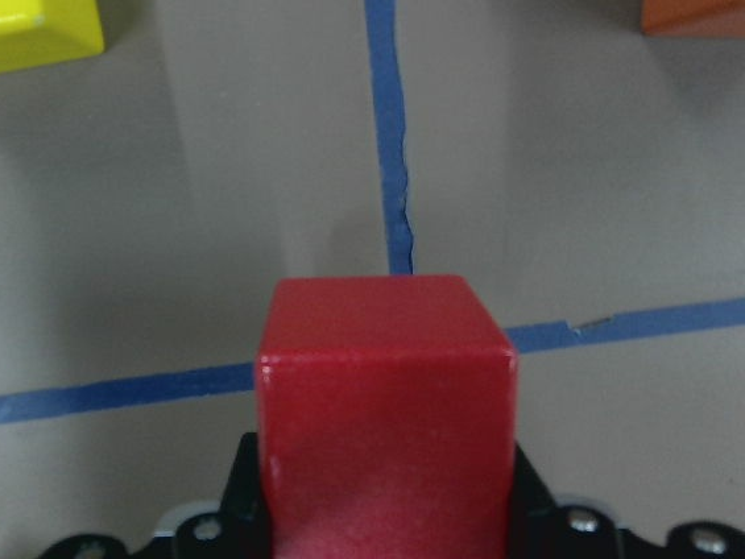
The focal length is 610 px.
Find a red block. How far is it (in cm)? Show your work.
Pixel: (385, 375)
Edges: (260, 417), (513, 417)
Size in pixels = 513 - 260 = 253 px
Physical size ≈ 5.0 cm
Depth = focal length * physical size / size in pixels = 610 * 5.0 / 253 = 12.1 cm
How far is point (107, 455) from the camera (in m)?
0.210
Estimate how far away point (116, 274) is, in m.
0.201
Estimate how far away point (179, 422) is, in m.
0.209
